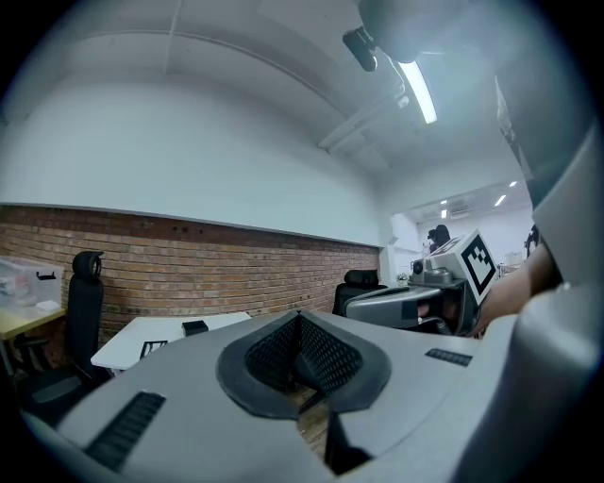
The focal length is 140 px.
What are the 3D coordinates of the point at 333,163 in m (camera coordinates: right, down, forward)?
(0.479, -1.161, 1.953)

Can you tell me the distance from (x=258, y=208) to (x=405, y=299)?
3.731ft

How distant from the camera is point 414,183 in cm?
226.3

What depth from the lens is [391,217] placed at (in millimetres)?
2605

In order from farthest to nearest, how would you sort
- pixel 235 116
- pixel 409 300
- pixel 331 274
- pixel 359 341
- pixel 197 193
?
1. pixel 331 274
2. pixel 235 116
3. pixel 197 193
4. pixel 409 300
5. pixel 359 341

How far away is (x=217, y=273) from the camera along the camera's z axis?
0.96 metres

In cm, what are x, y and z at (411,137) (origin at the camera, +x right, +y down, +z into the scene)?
(192.8, -182.0, 178.5)

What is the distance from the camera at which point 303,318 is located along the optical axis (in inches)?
3.94

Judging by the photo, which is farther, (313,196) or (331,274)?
(331,274)

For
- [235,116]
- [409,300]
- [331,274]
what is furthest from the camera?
[331,274]

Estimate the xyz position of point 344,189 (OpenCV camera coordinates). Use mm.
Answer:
(648, -778, 2012)

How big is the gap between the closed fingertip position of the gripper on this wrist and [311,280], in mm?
1463

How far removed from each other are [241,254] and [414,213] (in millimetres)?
6348

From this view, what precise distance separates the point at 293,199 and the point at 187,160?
0.95 m

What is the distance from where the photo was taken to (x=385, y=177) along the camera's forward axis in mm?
2713

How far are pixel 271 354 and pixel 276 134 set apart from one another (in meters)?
1.81

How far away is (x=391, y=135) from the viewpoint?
6.041 ft

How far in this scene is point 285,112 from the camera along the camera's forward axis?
1.51 m

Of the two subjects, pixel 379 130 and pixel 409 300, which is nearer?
pixel 409 300

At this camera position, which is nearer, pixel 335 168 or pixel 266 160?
pixel 266 160

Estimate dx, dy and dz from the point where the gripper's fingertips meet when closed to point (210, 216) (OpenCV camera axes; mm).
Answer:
(-629, -222, 764)

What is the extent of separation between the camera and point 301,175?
1484 millimetres

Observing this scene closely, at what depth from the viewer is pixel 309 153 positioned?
1639 millimetres

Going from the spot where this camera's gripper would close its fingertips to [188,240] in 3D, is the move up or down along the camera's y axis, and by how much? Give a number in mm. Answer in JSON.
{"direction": "up", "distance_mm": 60}

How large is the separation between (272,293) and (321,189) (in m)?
1.29

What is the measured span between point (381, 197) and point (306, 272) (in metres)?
2.45

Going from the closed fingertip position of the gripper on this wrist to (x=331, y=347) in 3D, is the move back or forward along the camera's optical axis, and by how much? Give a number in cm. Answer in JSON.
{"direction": "back", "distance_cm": 4.0}
